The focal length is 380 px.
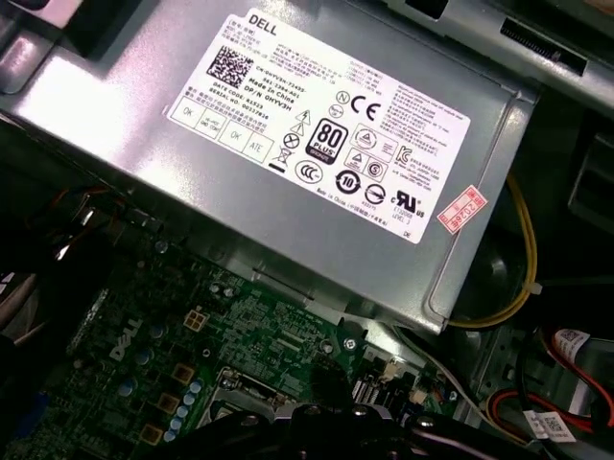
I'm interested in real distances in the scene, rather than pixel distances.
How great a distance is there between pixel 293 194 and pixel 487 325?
14.0 cm

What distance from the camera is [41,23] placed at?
95 millimetres

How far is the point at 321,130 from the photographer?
107mm

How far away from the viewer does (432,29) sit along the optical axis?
11.1 centimetres

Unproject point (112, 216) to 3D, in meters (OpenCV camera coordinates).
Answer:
(-0.108, -0.010, 0.208)

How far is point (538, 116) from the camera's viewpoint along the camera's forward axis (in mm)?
126

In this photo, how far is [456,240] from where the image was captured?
10.7cm

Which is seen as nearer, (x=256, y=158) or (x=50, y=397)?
(x=256, y=158)

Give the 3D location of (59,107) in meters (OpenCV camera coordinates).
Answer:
(-0.067, -0.034, 0.101)

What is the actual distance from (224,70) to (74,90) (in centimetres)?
4.1

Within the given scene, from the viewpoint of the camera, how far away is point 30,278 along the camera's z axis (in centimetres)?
15.1

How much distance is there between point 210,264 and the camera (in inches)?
9.35

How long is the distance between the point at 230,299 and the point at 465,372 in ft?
0.54

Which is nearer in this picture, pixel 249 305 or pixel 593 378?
pixel 593 378

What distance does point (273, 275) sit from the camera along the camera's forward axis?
0.794 ft

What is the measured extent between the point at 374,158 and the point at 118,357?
0.20 metres

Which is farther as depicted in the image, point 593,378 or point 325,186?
point 593,378
